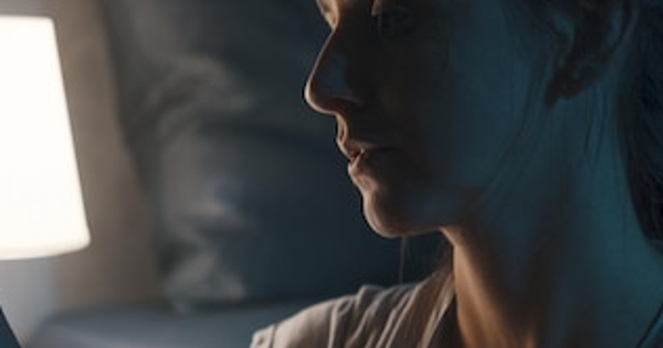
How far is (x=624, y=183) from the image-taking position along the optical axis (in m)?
1.23

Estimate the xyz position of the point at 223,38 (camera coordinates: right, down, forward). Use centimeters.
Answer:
(-13, -17, 227)

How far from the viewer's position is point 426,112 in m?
1.15

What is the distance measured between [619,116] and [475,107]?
0.13m

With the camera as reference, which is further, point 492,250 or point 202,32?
point 202,32

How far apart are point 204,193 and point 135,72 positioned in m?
0.19

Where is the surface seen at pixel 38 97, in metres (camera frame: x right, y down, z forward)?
(-0.29, -0.08, 1.82)

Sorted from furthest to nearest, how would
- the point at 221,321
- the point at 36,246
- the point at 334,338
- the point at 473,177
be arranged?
the point at 221,321 → the point at 36,246 → the point at 334,338 → the point at 473,177

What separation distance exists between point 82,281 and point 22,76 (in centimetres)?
68

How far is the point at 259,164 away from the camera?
2.26 metres

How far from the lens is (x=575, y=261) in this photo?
1.19 metres

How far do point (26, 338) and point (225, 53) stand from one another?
0.46 meters

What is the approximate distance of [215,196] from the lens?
2.25 metres

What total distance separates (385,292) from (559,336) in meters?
0.22

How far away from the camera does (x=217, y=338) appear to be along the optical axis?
2084mm

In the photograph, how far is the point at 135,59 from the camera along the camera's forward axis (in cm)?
231

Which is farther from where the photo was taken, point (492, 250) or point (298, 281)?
point (298, 281)

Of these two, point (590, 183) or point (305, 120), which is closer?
point (590, 183)

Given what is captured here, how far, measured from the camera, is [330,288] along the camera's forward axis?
230cm

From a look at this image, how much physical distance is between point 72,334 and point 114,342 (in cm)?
11

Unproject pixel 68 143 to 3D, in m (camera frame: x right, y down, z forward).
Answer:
(-0.27, -0.03, 1.85)

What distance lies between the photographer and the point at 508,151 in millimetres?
1173

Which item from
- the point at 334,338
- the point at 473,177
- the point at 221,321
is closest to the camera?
the point at 473,177
